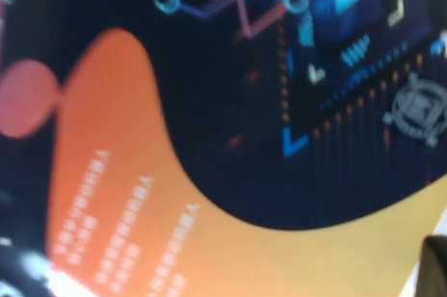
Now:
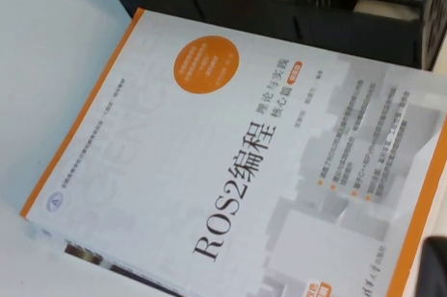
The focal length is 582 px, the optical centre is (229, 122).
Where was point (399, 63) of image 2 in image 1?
out of view
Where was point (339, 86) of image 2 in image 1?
out of view
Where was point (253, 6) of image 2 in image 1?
out of view
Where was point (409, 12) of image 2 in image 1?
out of view
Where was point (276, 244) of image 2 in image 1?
out of view
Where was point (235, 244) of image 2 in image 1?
out of view
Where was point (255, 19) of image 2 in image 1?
out of view
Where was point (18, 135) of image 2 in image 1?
out of view
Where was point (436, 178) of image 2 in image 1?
out of view
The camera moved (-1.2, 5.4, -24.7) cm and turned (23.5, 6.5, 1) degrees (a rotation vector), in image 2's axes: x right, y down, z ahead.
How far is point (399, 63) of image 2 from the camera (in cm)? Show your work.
Same point in image 1: out of view, so can't triangulate
Estimated depth ≈ 39.8 cm
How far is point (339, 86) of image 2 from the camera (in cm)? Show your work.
Same point in image 1: out of view, so can't triangulate
Estimated depth ≈ 40.0 cm
